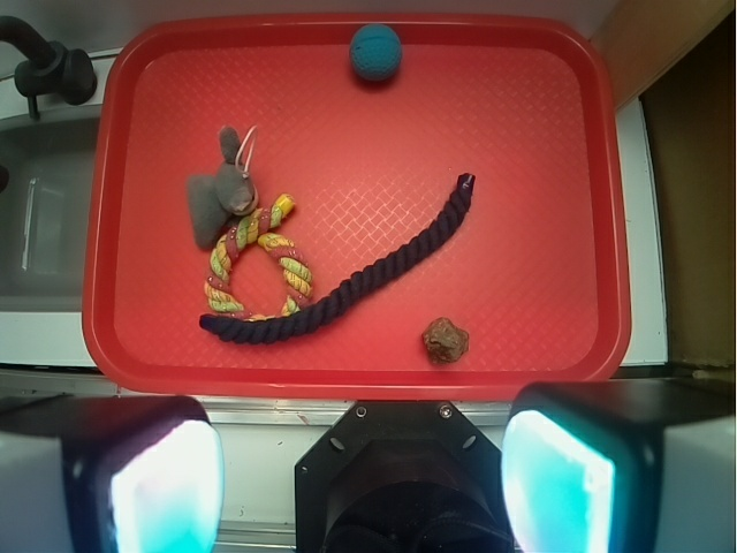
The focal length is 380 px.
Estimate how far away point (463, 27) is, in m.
0.316
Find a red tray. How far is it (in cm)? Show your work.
Location: (599, 207)
Edges: (92, 208), (622, 208)
Size in pixels = 622 - 92 = 530 px
Actual size: about 43.9 cm
Distance = focal length * actual size / size in pixels = 380 * 43.9 / 530 = 31.5 cm
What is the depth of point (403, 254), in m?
0.303
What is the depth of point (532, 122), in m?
0.322
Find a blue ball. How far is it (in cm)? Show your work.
Location: (375, 52)
Edges: (376, 24), (376, 82)
Size in pixels = 82 - 24 = 58 px
Actual size: about 4.7 cm
Distance = focal length * actual size / size in pixels = 380 * 4.7 / 58 = 30.8 cm
